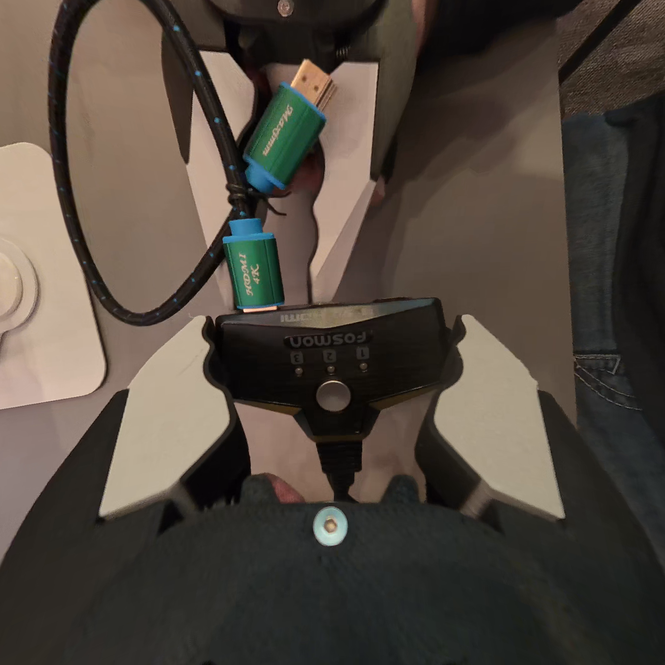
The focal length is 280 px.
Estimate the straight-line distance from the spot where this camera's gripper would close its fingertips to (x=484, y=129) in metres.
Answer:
0.203

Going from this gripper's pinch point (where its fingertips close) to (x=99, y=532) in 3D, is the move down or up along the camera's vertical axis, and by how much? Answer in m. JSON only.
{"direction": "down", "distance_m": 0.048}

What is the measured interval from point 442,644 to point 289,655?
2.0cm

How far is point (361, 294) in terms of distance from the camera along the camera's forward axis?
237 millimetres

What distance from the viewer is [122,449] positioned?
6.6 cm

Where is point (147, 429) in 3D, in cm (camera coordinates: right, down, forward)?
(-4.7, 2.4, 7.1)

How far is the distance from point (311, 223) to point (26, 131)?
265 millimetres

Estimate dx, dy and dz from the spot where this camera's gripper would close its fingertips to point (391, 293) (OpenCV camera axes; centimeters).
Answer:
(4.9, -2.2, 9.2)

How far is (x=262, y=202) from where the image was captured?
0.432ft

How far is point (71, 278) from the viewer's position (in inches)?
9.89

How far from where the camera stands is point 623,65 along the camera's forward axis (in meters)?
0.814

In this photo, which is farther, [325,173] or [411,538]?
[325,173]

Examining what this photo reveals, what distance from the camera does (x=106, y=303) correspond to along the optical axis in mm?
146

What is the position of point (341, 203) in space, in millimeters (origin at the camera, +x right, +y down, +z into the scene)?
(4, -52, 113)

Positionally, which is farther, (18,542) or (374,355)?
(374,355)

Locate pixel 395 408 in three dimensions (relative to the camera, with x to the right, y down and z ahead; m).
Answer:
(0.055, 0.067, 0.244)

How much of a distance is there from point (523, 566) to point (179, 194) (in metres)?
0.299

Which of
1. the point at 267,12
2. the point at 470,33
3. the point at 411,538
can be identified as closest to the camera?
the point at 411,538

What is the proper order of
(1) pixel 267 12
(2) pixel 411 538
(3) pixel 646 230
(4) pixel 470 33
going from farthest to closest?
(3) pixel 646 230 > (4) pixel 470 33 > (1) pixel 267 12 > (2) pixel 411 538

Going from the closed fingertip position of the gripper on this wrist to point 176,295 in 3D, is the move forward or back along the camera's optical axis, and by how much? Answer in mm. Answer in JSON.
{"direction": "back", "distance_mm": 18}

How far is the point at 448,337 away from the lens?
11.5 centimetres

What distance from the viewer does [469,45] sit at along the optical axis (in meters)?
0.201

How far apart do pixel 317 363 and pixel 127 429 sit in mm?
63

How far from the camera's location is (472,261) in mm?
228

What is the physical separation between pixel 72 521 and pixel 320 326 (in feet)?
0.272

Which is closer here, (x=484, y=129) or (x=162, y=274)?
(x=484, y=129)

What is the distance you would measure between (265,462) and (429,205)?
26.6 cm
